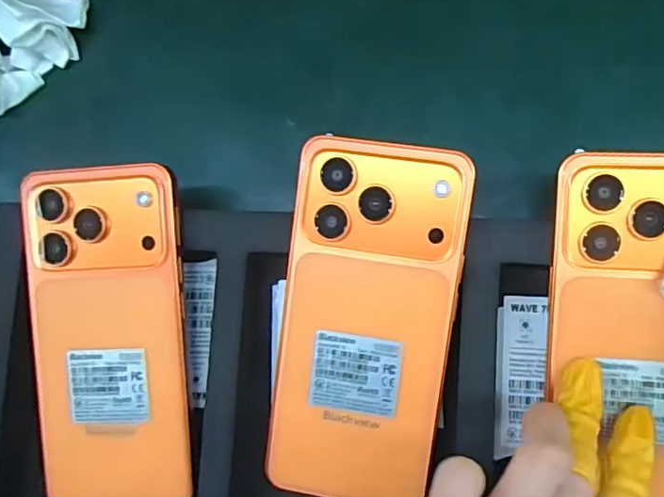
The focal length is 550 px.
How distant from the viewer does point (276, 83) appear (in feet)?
0.979

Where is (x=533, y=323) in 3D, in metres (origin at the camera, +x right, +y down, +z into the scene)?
(0.096, 0.036, 0.253)

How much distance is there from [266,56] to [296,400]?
7.06 inches

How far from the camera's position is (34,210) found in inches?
10.67

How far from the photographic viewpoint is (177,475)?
266 millimetres

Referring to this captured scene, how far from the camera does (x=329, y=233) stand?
0.805ft

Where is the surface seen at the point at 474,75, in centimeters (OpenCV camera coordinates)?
(7.2, -8.7, 27.4)

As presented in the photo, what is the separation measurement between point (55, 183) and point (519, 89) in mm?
227

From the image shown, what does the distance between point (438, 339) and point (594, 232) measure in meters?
0.079

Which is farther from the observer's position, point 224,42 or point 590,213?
point 224,42

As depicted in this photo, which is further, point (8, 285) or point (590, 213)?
point (8, 285)

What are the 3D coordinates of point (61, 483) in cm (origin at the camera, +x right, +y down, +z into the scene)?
(-13.1, 11.5, 28.0)

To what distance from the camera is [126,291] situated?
269 millimetres

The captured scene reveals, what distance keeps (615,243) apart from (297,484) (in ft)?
0.582

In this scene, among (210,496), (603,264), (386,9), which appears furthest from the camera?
(386,9)

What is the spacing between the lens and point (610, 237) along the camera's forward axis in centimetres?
21.7

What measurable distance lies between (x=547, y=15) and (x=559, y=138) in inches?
2.43

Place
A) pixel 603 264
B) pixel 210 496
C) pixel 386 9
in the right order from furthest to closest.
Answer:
pixel 386 9 > pixel 210 496 > pixel 603 264

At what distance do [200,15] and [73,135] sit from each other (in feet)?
0.320

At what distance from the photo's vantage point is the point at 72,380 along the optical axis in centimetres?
27.5

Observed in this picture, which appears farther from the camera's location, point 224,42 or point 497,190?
point 224,42

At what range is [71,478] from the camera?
0.280 meters

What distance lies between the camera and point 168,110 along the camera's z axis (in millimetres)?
314
